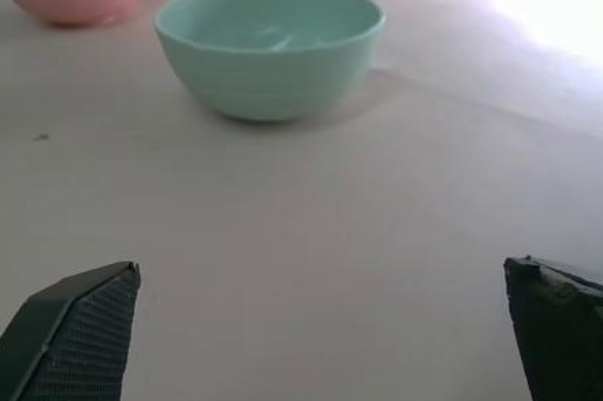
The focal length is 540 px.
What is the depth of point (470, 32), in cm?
43.7
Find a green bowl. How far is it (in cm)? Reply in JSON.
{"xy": [291, 36], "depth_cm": 37.6}
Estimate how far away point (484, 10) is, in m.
0.484
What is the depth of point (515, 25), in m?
0.451
